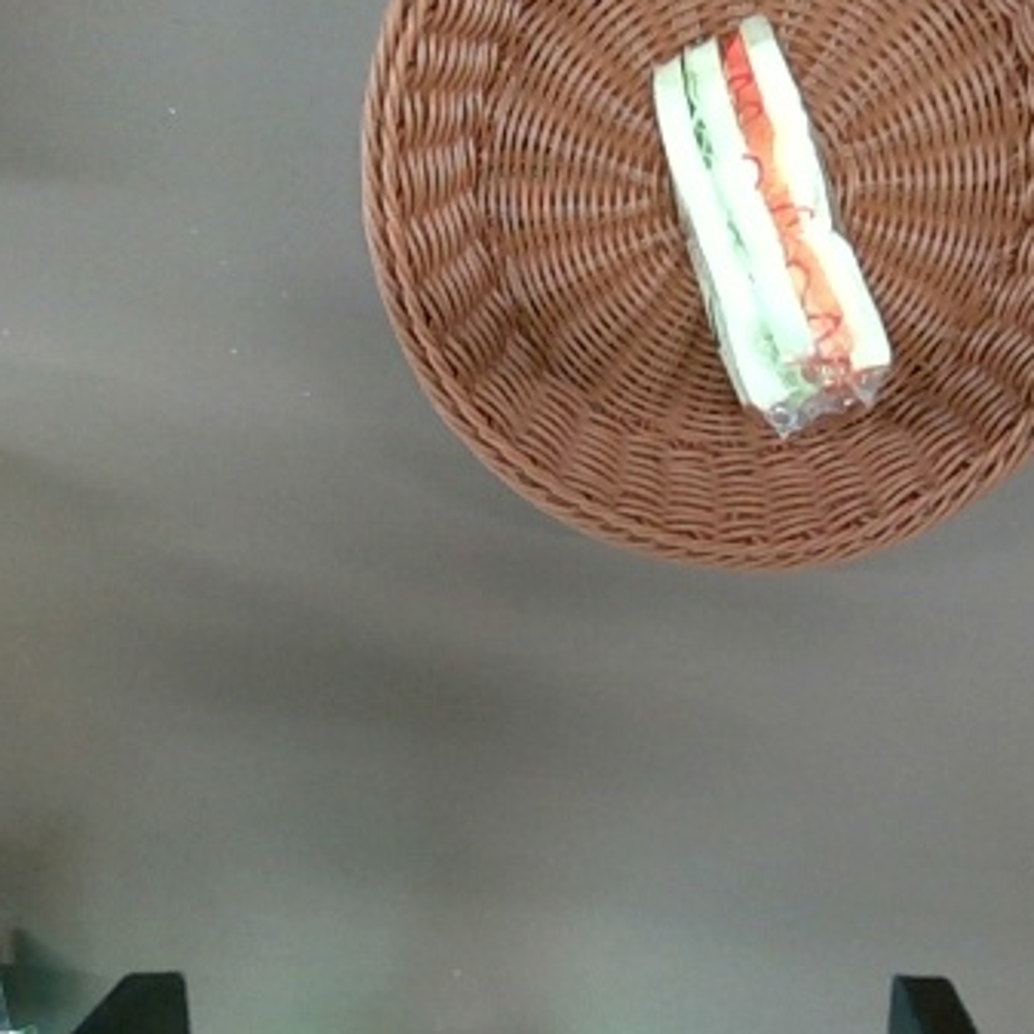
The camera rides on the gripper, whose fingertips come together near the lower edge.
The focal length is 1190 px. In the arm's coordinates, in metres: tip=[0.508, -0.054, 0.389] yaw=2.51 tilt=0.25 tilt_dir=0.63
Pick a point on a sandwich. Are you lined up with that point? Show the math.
Sandwich: at (771, 222)
Where the gripper would land: (670, 390)
Offset right in the picture ≈ 0.038 m
Offset up in the picture ≈ 0.076 m
Picture right, in the arm's axes = (cos(yaw), sin(yaw)) = (cos(2.51), sin(2.51)) = (-0.807, 0.590)
Picture up, in the arm's axes = (-sin(yaw), cos(yaw)) = (-0.590, -0.807)
Move = offset right * picture right + offset up * picture up = 0.038 * (-0.807, 0.590) + 0.076 * (-0.590, -0.807) = (-0.076, -0.039) m
Goal = tip + move = (0.508, -0.054) + (-0.076, -0.039) = (0.432, -0.093) m
Distance to move = sqrt((-0.076)^2 + (-0.039)^2) = 0.085 m
Lined up (within 0.02 m)? 0.085 >= 0.02, so no
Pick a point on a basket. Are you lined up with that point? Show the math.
Basket: at (480, 262)
Where the gripper would land: (670, 390)
Offset right in the picture ≈ -0.078 m
Offset up in the picture ≈ 0.054 m
Picture right, in the arm's axes = (cos(yaw), sin(yaw)) = (cos(2.51), sin(2.51)) = (-0.807, 0.590)
Picture up, in the arm's axes = (-sin(yaw), cos(yaw)) = (-0.590, -0.807)
Move = offset right * picture right + offset up * picture up = -0.078 * (-0.807, 0.590) + 0.054 * (-0.590, -0.807) = (0.031, -0.090) m
Goal = tip + move = (0.508, -0.054) + (0.031, -0.090) = (0.539, -0.144) m
Distance to move = sqrt(0.031^2 + (-0.090)^2) = 0.095 m
Lined up (within 0.02 m)? 0.095 >= 0.02, so no
